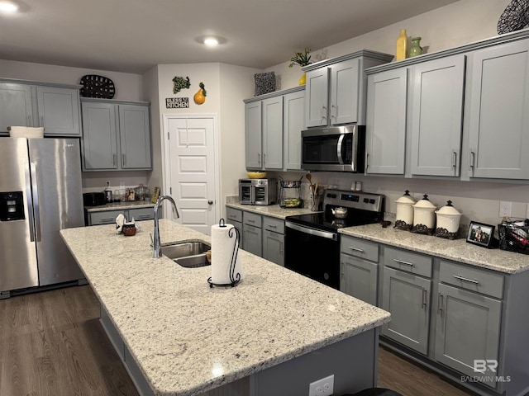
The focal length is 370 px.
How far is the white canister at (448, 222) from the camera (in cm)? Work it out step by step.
Endpoints: (449, 199), (449, 239)
Physical span ≈ 29.5 cm
Span in pixels = 239 - 199 = 40 px
Distance = focal length · physical span / span in pixels = 370 · 29.5 / 40 = 272.9 cm
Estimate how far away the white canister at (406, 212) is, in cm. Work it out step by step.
Endpoints: (407, 189), (402, 230)
Physical span ≈ 34.2 cm
Span in pixels = √((407 - 402)² + (230 - 189)²) = 41 px
Distance = focal length · physical span / span in pixels = 370 · 34.2 / 41 = 308.6 cm
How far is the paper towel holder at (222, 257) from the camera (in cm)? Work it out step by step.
Endpoints: (223, 218), (223, 286)
Physical span ≈ 32.4 cm
Span in pixels = 286 - 218 = 68 px
Distance = focal length · physical span / span in pixels = 370 · 32.4 / 68 = 176.3 cm
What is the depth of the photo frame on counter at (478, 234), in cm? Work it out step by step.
Endpoints: (467, 231), (493, 237)
Physical span ≈ 18.3 cm
Span in pixels = √((493 - 467)² + (237 - 231)²) = 27 px
Distance = focal length · physical span / span in pixels = 370 · 18.3 / 27 = 250.8 cm
